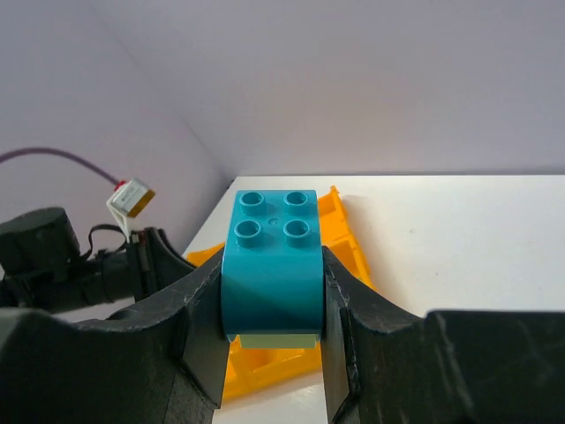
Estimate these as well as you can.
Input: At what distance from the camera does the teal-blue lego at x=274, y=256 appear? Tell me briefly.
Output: It's about 0.110m away.
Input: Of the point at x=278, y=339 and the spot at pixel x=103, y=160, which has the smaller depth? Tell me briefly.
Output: Closer: the point at x=278, y=339
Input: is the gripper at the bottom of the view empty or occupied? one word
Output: Occupied
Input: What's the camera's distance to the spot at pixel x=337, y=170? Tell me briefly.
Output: I'd say 0.830m.
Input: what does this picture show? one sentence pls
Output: A wrist-camera view of a black gripper holding a teal-blue toy brick in front of an orange-yellow bin on a white table.
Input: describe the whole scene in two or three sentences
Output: A black gripper holds a teal-blue studded toy brick, with a pale green piece visible just below it. Behind it is an orange-yellow bin on a white table against a plain light wall. On the left, another black robotic device with a cable reaches in toward the bin.
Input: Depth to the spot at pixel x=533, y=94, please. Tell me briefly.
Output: The spot at pixel x=533, y=94 sits about 0.497m away.
